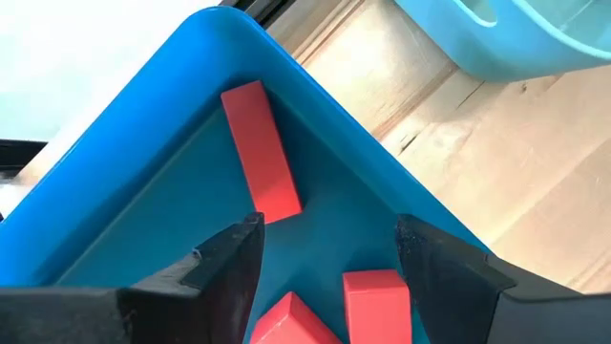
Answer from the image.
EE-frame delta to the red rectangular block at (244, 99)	Left by 0.044 metres / up by 0.037 metres / forward by 0.073 metres
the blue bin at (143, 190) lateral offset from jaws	Left by 0.109 metres
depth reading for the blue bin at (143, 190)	0.185 metres
